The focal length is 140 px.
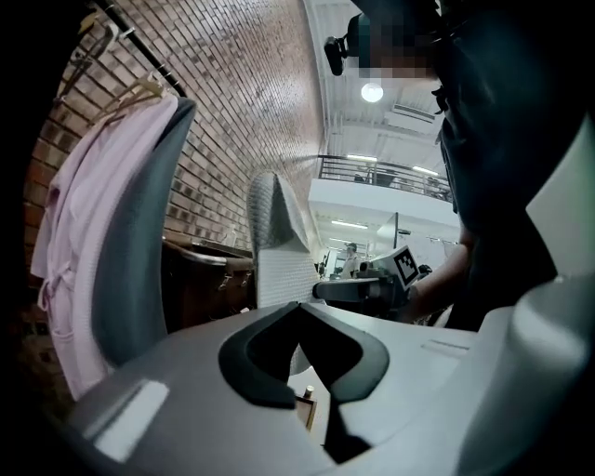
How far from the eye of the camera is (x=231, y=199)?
92.8cm

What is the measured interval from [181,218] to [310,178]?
3057mm

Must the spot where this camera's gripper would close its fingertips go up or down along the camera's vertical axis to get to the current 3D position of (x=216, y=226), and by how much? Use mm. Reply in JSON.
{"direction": "up", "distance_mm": 120}

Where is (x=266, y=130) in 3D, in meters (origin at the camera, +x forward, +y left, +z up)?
(1.116, 0.289, 0.996)

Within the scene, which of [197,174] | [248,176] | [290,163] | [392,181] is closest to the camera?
[197,174]

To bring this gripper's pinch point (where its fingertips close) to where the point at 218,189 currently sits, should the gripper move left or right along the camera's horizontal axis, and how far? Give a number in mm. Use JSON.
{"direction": "left", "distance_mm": 502}

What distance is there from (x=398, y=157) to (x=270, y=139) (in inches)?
199.05

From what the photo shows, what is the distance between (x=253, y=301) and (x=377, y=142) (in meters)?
5.682

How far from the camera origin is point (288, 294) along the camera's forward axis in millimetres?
166

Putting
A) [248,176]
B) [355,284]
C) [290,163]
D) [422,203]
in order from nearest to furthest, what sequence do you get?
[355,284], [248,176], [290,163], [422,203]

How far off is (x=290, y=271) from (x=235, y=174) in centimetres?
97.5

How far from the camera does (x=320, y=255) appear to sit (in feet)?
19.506

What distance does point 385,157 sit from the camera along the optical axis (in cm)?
405.4

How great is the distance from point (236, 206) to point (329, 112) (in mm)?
4457

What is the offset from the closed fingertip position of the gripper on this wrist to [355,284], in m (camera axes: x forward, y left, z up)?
(0.087, -0.080, -0.020)

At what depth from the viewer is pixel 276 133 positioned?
1.292 meters

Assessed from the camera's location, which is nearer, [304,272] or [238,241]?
[304,272]

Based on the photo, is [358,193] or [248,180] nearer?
[248,180]

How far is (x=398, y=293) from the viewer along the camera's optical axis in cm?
18.4

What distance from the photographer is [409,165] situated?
12.809ft

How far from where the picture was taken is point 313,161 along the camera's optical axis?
3121mm

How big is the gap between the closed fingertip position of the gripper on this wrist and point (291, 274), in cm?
7.4

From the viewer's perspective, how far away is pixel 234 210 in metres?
0.985

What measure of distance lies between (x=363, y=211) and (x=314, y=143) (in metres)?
1.970

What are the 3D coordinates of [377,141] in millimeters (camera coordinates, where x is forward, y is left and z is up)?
(3883, -2763, 3261)

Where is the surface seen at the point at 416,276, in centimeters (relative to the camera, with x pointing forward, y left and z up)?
(19.8, -21.0, -7.0)

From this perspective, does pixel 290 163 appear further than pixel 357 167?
No
